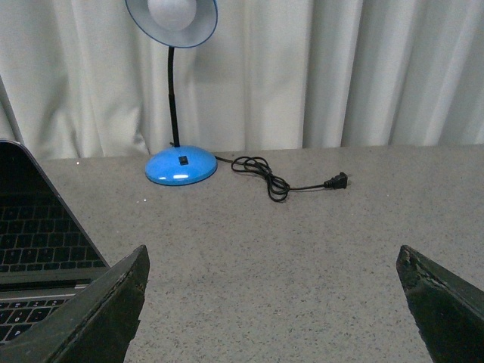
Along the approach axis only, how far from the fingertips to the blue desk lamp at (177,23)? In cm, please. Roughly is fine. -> Roughly 35 cm.
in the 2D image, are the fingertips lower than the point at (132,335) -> No.
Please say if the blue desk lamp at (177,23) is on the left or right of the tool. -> My answer: left.
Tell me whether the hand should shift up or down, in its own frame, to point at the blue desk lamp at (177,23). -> You'd move up.
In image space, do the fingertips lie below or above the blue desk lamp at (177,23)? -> In the shot, the fingertips are below the blue desk lamp at (177,23).
